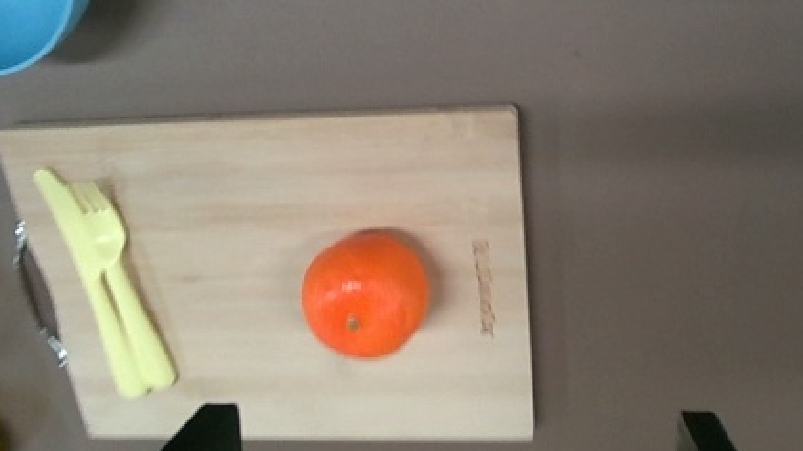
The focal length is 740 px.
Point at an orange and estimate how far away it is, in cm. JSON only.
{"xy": [368, 283], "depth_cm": 42.6}
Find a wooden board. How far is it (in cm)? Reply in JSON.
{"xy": [230, 203], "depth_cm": 47.1}
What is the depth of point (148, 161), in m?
0.46
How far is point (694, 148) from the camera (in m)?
0.45
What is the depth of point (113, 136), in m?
0.46
